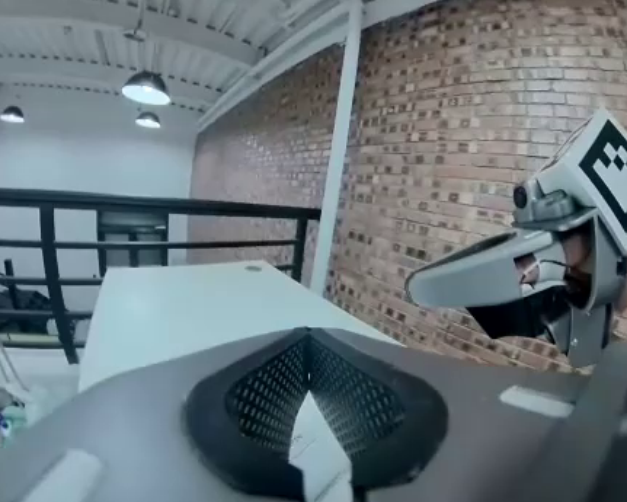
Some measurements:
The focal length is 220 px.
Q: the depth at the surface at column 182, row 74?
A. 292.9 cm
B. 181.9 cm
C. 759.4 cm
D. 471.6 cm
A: A
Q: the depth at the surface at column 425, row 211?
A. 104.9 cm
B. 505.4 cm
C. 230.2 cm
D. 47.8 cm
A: A
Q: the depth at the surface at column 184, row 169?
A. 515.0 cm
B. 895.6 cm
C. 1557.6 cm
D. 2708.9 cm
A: A
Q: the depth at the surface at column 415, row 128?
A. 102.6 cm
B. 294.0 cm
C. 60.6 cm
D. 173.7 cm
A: A
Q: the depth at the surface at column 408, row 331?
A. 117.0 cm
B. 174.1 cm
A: A
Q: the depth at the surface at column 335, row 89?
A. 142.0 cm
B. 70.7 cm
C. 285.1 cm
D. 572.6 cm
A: A
